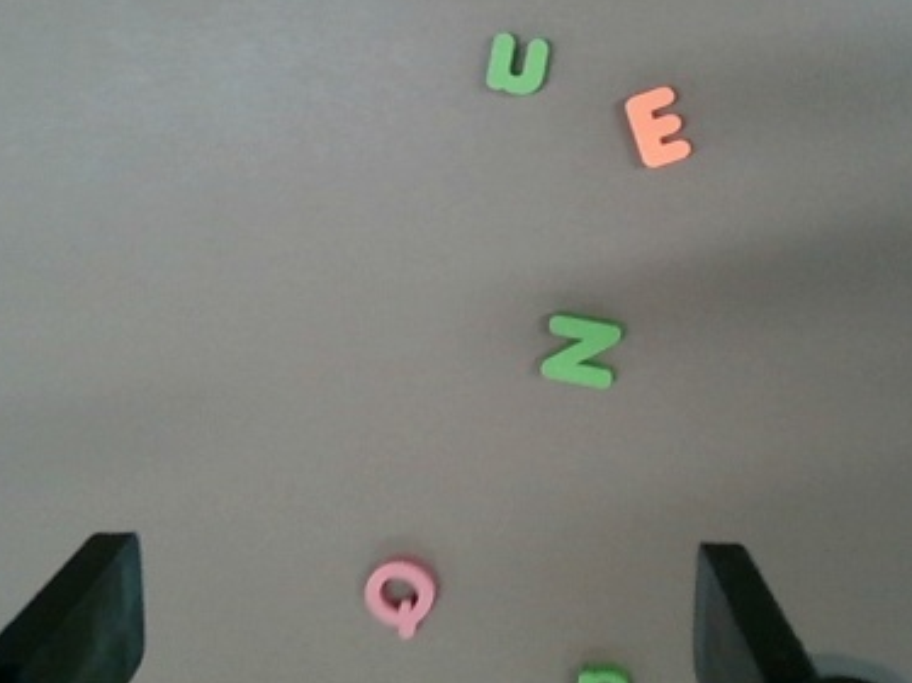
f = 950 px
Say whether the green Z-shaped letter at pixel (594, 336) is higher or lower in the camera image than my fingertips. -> Higher
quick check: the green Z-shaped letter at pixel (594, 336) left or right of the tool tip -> Right
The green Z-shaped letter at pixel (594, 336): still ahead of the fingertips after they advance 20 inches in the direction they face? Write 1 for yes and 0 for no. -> 0
